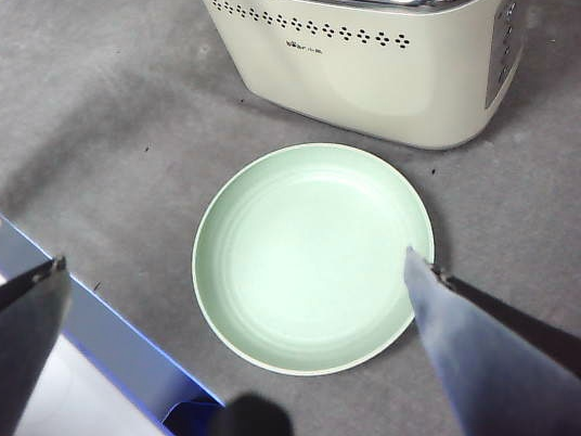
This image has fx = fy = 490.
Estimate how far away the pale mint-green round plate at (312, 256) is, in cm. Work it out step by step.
True size ≈ 20.0 cm
Edges: (271, 371), (349, 147)
Apparent size = √((349 - 271)² + (371 - 147)²) = 237 px
Distance = focal length × true size / apparent size = 490 × 20.0 / 237 = 41.4 cm
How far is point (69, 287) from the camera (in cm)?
12.7
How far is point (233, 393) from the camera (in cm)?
38.8
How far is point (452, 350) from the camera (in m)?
0.11
